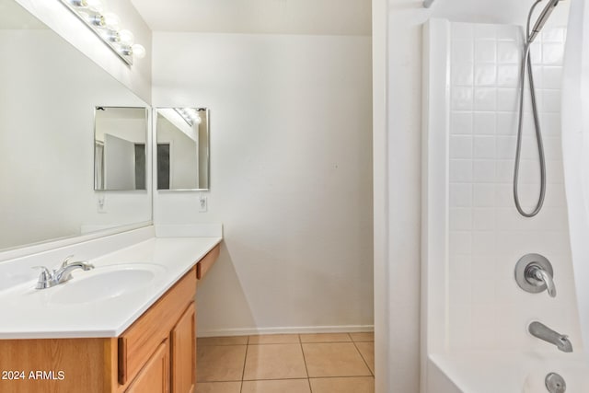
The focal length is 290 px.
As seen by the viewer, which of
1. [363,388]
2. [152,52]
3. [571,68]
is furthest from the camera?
[152,52]

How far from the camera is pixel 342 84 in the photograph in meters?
2.34

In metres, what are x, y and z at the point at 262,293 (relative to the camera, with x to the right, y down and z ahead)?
(-0.25, 0.78, 2.33)

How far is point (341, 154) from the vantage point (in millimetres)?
2348

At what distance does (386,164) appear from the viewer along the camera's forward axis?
1.23 meters

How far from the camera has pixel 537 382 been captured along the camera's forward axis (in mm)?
1090

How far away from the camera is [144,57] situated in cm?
211

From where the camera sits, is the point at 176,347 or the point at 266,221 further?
the point at 266,221

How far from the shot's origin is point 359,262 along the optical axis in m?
2.37

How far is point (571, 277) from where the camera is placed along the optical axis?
1.23 metres

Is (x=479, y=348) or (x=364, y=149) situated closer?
(x=479, y=348)

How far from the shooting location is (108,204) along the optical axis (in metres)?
1.70

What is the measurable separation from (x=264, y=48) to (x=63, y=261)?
195 centimetres

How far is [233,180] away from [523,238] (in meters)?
1.82

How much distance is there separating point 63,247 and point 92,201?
33 centimetres

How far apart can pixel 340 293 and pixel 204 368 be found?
44.0 inches

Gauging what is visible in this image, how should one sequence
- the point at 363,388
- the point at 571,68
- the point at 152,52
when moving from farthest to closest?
the point at 152,52 → the point at 363,388 → the point at 571,68

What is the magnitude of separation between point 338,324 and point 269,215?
1.05m

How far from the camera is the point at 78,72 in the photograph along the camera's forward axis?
4.70 ft

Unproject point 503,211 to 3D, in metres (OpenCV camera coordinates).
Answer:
(0.89, 0.06, 1.23)

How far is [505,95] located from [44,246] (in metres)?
2.02

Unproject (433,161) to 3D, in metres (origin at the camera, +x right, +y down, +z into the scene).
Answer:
(0.56, -0.14, 1.18)

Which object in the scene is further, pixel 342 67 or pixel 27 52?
pixel 342 67
